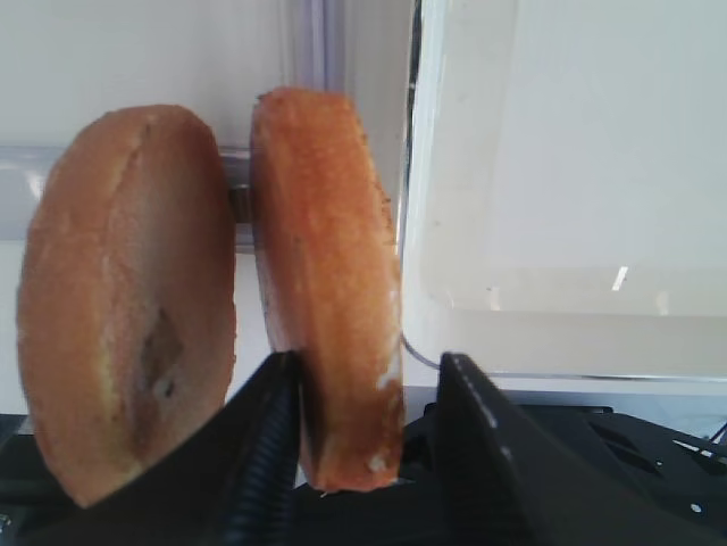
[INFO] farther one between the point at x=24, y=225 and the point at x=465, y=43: the point at x=24, y=225
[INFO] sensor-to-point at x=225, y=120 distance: 0.17 metres
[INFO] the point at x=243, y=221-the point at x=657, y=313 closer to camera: the point at x=243, y=221
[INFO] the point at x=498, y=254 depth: 0.20 metres
